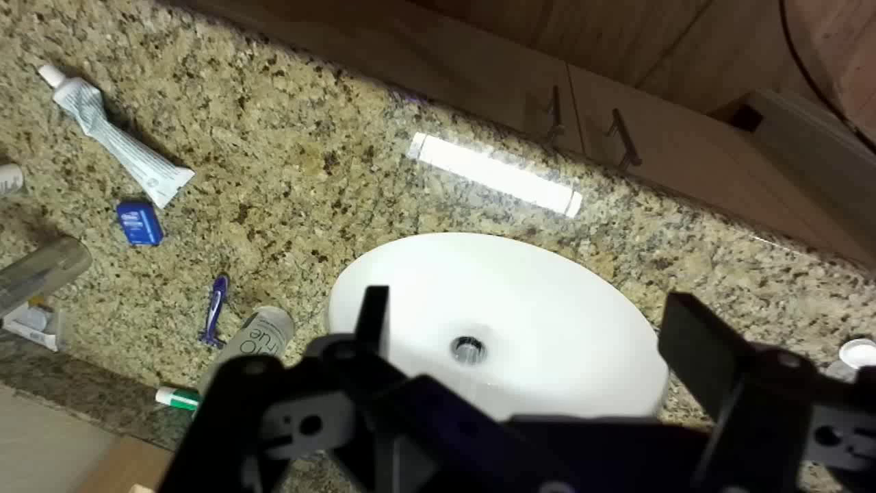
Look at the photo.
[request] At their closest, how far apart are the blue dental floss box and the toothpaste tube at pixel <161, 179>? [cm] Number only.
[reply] 3.8
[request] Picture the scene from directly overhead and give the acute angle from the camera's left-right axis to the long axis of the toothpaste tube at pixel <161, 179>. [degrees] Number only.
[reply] 45
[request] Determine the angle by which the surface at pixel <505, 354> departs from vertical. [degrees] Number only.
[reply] 84
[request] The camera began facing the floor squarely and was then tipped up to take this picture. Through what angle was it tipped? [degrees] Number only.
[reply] 31
